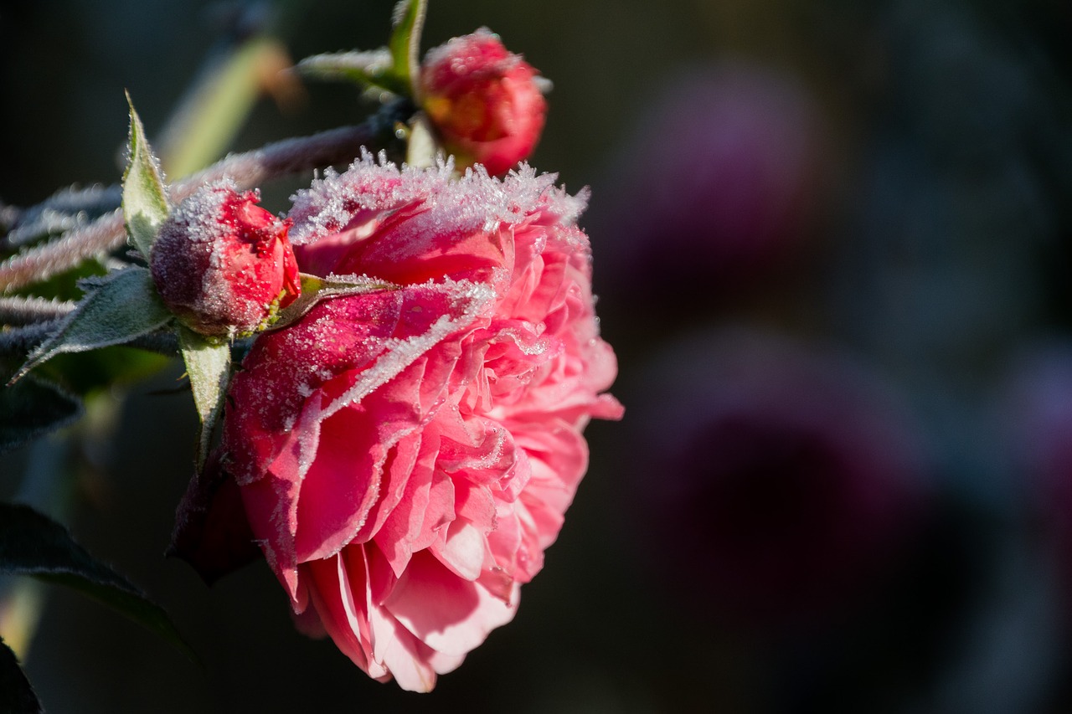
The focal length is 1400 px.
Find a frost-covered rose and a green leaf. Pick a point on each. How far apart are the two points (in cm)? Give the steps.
Frost-covered rose: at (420, 409), depth ≈ 18.2 cm
Green leaf: at (142, 190), depth ≈ 18.6 cm
Difference in the image plane ≈ 4.7 cm
Depth difference = 18.6 - 18.2 = 0.4 cm
Distance = sqrt(difference in the image plane^2 + depth difference^2) = sqrt(4.7^2 + 0.4^2) = 4.7 cm
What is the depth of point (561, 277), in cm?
20.4
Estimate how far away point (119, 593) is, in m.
0.194
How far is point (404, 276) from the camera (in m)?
0.192
